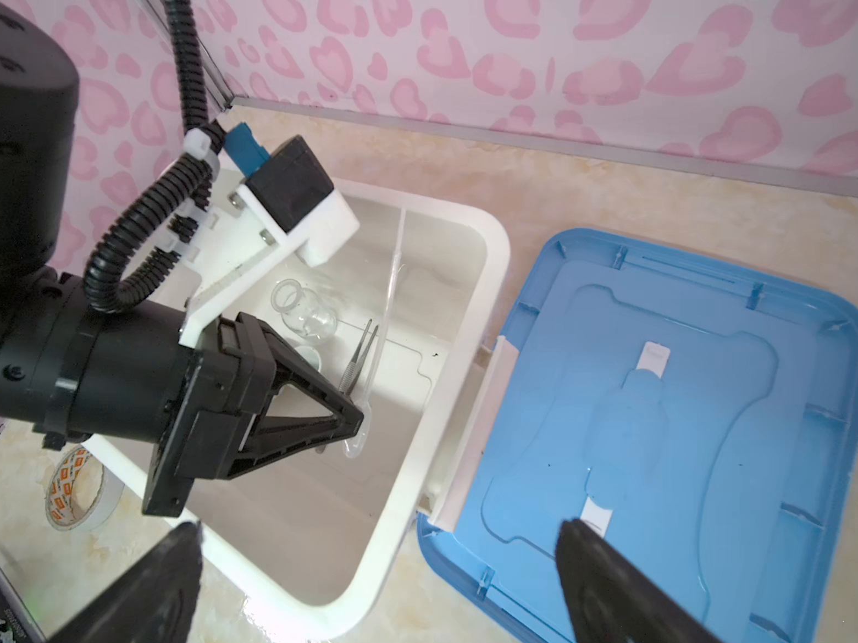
TCP lateral offset to the blue lid at (x=712, y=452)	Right: 26.2 centimeters.
camera range to the blue lid at (x=712, y=452)	28.5 centimeters.
